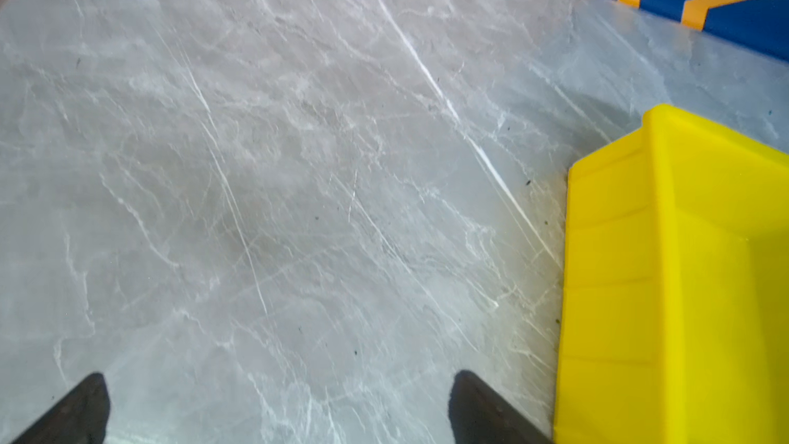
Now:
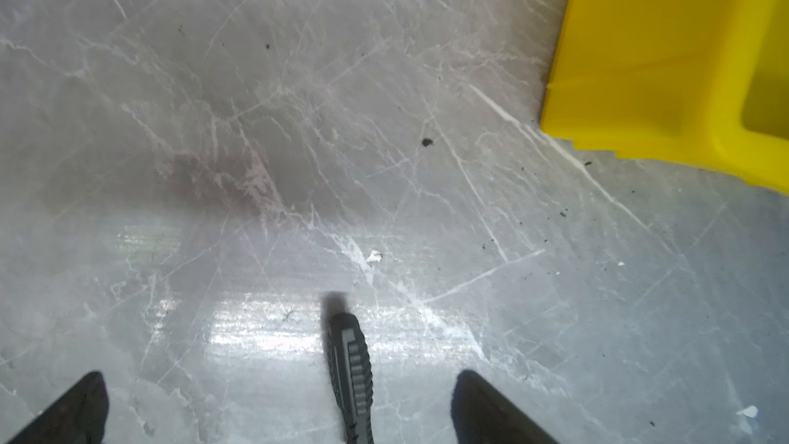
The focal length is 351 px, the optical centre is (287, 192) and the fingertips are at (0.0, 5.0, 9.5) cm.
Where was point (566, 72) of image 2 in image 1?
[567, 423]
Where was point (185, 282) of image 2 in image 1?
out of view
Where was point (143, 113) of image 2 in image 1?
[262, 384]
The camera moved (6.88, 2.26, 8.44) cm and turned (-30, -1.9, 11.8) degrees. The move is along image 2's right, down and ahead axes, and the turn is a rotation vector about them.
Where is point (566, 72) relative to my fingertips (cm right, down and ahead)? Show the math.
In image 1: (567, 423)
Lens distortion: small, but non-square pixels can throw off triangulation
Estimated depth ≈ 16.1 cm
Right of the camera ≈ 12.8 cm
Down from the camera ≈ -5.2 cm
From the fingertips = (right, down, depth) - fingertips = (12.8, -5.2, 16.1) - (0.0, 5.0, 9.5) = (12.8, -10.2, 6.6) cm
Would closing now pinch that exact spot? no
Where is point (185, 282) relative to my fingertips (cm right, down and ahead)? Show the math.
In image 1: out of view, so can't triangulate
Estimated depth ≈ 17.2 cm
Right of the camera ≈ -5.0 cm
Down from the camera ≈ 4.1 cm
From the fingertips = (right, down, depth) - fingertips = (-5.0, 4.1, 17.2) - (0.0, 5.0, 9.5) = (-5.0, -0.9, 7.7) cm
Would closing now pinch that exact spot? no
